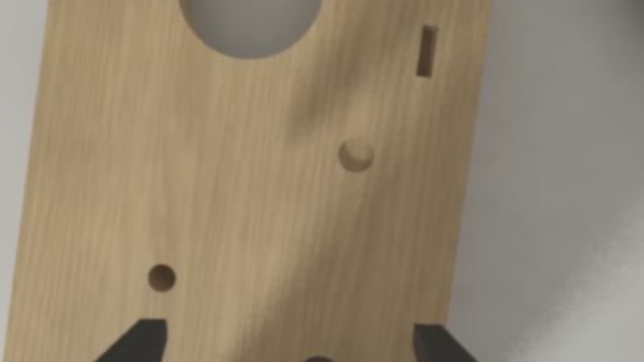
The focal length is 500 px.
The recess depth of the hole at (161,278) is 13 mm.
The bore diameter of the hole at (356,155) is 12 mm.
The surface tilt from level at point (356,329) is 0 degrees.
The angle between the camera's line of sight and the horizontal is 85 degrees.
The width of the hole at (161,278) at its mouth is 10 mm.
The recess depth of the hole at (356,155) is 3 mm.
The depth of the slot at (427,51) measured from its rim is 9 mm.
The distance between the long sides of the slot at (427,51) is 5 mm.
